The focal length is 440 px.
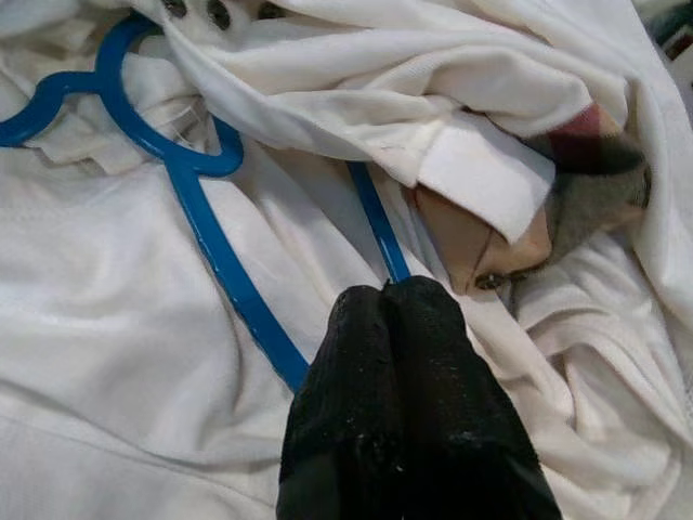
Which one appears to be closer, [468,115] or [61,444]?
[61,444]

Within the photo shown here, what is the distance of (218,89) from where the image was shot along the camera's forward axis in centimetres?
13.9

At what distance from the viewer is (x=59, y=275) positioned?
120 mm

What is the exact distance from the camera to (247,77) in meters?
0.149

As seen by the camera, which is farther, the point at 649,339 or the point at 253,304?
the point at 649,339

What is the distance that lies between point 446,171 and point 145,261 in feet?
0.333

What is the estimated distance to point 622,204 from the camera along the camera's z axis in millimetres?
153

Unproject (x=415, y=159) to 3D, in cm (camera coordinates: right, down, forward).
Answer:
(2.4, -3.2, 14.5)

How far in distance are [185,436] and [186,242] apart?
0.058 m

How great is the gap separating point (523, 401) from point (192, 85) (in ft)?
0.552

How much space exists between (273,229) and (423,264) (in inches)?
2.34

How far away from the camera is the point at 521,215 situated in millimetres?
157

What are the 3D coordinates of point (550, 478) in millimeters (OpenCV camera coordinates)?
(70, 75, 145)

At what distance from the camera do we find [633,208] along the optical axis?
0.165 meters

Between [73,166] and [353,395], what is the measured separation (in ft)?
0.416

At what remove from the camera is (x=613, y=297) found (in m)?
0.178

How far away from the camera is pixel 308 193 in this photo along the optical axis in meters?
0.166

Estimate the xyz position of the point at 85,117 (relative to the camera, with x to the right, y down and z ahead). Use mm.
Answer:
(-89, -48, 148)

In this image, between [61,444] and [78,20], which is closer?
[61,444]

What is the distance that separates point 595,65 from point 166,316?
17.1cm

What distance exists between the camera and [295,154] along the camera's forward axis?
0.164m
